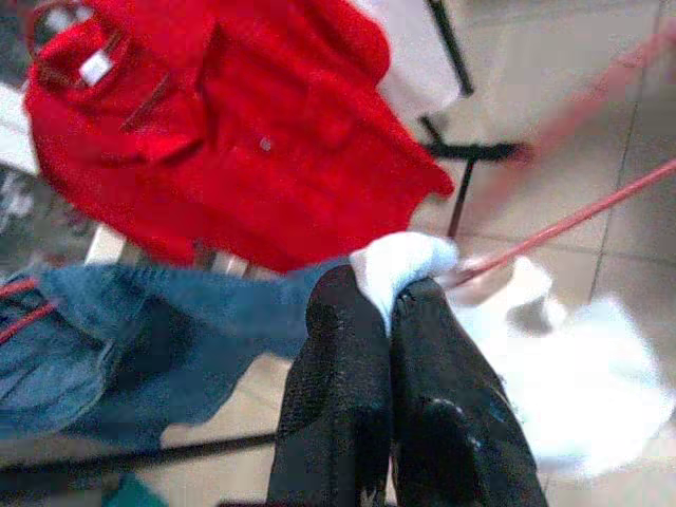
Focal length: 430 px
- Compare the spot at pixel x=134, y=106 with the spot at pixel x=10, y=294: which one is closer to the camera? Tell me briefly.
- the spot at pixel x=10, y=294
- Given the spot at pixel x=375, y=282 and the spot at pixel x=325, y=212, return the one closer to the camera. Answer in a sentence.
- The spot at pixel x=375, y=282 is closer.
- What's the distance from my viewpoint to the spot at pixel x=538, y=201? Answer in a sentence.
- I'd estimate 84.0 cm.
